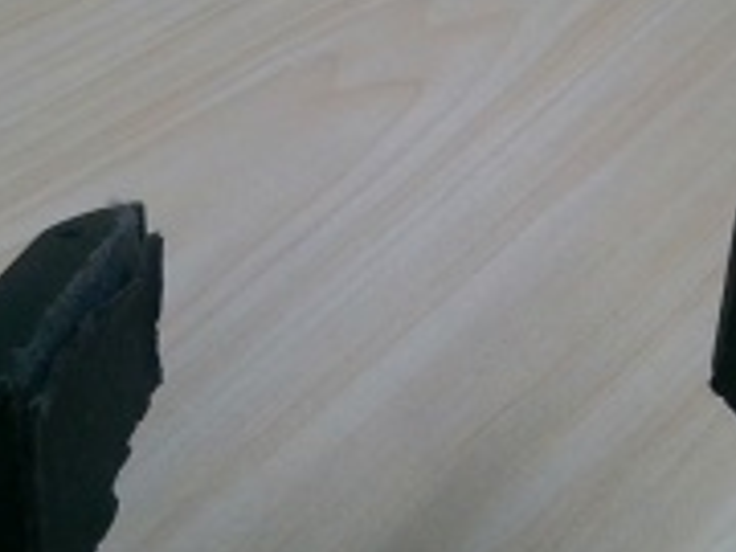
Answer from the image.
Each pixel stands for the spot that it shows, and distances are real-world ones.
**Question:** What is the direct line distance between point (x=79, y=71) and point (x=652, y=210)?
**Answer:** around 14.5 centimeters

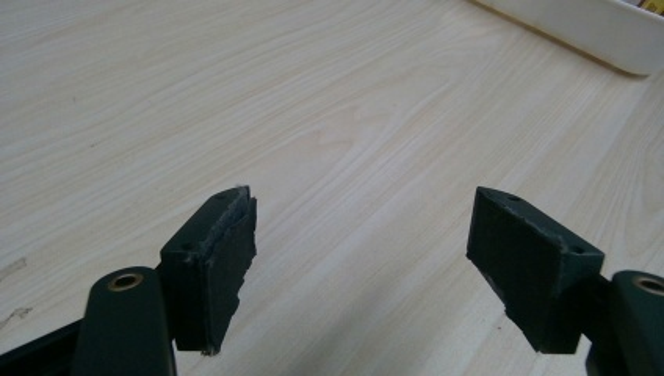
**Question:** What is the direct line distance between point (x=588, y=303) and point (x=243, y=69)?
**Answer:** around 26.4 centimeters

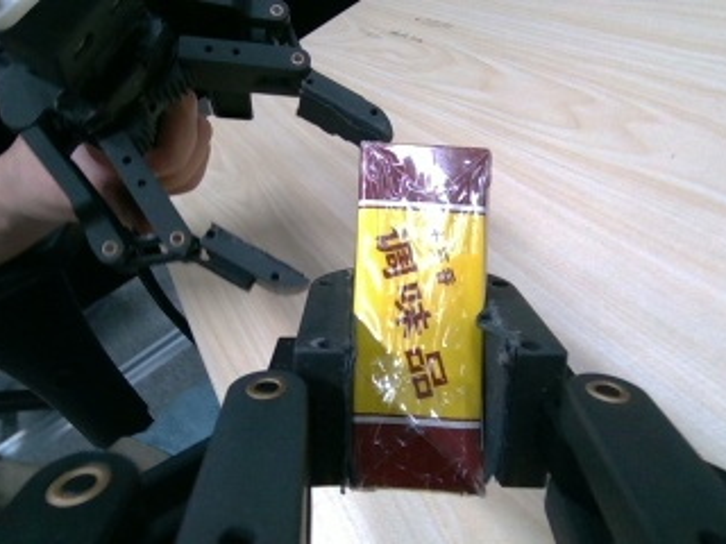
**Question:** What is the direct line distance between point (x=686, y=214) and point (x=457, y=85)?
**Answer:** around 18.5 centimeters

